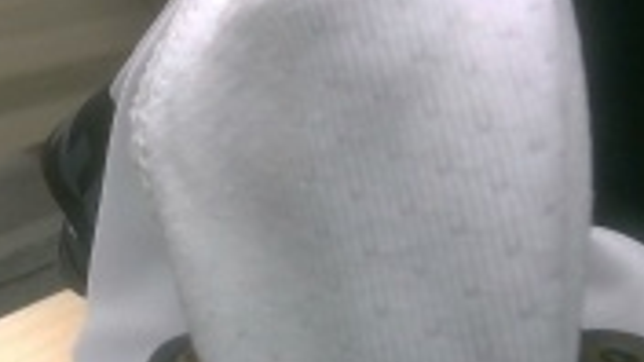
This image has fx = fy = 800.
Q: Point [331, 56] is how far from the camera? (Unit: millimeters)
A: 65mm
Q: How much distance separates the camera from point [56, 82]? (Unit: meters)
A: 1.686m
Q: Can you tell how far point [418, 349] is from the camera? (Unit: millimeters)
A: 65mm
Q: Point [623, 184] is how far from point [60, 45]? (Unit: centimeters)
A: 114.8cm
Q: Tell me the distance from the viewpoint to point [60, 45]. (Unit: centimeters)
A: 166.8cm
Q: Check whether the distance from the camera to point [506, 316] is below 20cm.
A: yes
